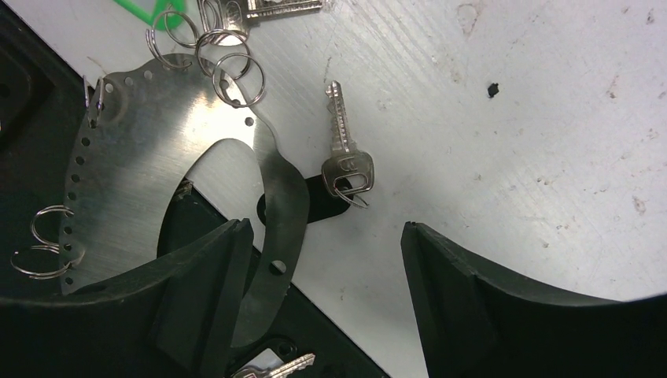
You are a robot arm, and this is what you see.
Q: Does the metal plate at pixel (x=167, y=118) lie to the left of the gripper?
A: Yes
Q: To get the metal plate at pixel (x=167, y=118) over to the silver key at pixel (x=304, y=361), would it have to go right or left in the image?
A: Right
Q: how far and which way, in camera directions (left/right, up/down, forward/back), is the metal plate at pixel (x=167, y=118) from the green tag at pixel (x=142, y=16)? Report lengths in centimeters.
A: 0.6 centimeters right, 4.3 centimeters down, 1.2 centimeters forward
